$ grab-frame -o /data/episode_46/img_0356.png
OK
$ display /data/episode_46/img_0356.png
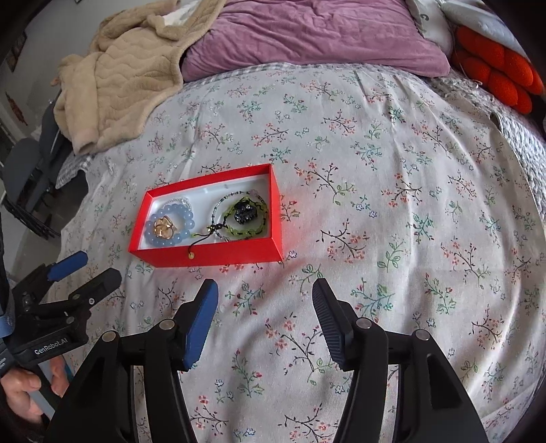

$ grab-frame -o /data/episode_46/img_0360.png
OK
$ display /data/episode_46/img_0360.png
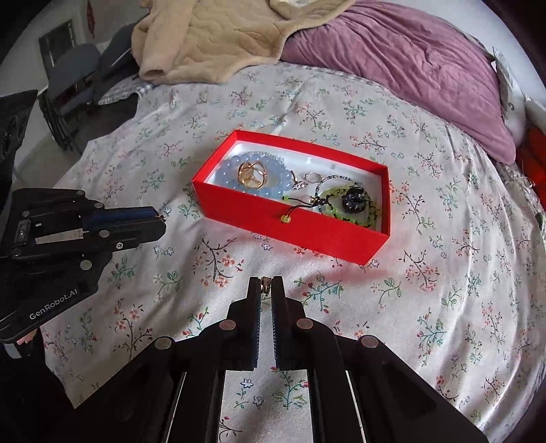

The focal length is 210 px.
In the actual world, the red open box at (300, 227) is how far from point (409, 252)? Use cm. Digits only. 13
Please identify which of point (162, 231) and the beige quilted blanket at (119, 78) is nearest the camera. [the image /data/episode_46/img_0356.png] point (162, 231)
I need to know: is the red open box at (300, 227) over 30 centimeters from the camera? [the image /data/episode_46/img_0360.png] No
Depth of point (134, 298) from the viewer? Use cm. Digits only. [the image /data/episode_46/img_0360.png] 17
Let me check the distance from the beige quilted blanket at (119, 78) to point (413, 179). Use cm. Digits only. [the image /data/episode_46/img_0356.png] 92
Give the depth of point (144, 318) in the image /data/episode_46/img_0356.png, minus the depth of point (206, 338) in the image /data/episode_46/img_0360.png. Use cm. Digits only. 16
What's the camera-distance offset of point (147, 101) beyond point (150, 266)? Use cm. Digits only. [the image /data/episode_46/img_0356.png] 20
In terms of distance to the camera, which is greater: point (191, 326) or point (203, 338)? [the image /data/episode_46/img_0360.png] point (191, 326)
